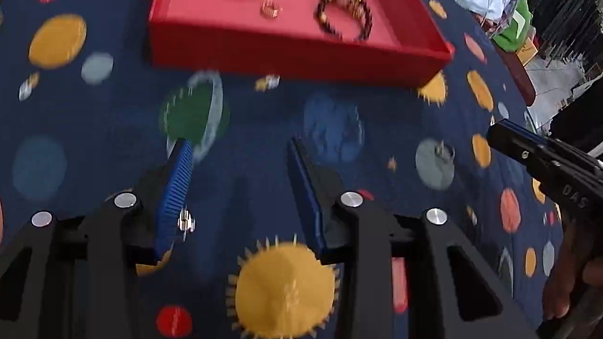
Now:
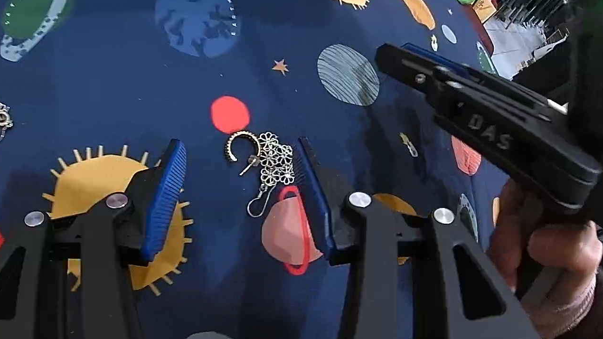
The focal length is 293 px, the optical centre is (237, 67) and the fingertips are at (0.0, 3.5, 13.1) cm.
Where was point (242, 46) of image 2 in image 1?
[366, 149]
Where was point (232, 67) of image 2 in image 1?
[361, 168]
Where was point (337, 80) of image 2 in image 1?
[427, 170]
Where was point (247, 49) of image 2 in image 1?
[369, 151]
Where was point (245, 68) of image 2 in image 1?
[369, 167]
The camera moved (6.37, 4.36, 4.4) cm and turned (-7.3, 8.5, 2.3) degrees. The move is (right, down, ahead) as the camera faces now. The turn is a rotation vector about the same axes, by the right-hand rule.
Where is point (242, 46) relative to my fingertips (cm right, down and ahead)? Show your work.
Match in image 1: (366, 149)
Lens distortion: too large to triangulate
Depth ~ 16.7 cm
Right of the camera = (x - centre x) * depth / focal length = (242 - 237) * 16.7 / 293 = 0.3 cm
Down from the camera = (y - centre y) * depth / focal length = (46 - 67) * 16.7 / 293 = -1.2 cm
Offset = (right, down, depth) - fingertips = (0.3, -1.2, 16.7) - (0.0, 3.5, 13.1) = (0.3, -4.7, 3.6) cm
Between the fingers? no
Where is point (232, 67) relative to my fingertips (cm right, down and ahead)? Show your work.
Match in image 1: (361, 168)
Lens distortion: too large to triangulate
Depth ~ 15.8 cm
Right of the camera = (x - centre x) * depth / focal length = (232 - 237) * 15.8 / 293 = -0.3 cm
Down from the camera = (y - centre y) * depth / focal length = (67 - 67) * 15.8 / 293 = 0.0 cm
Offset = (right, down, depth) - fingertips = (-0.3, 0.0, 15.8) - (0.0, 3.5, 13.1) = (-0.3, -3.5, 2.7) cm
Between the fingers? no
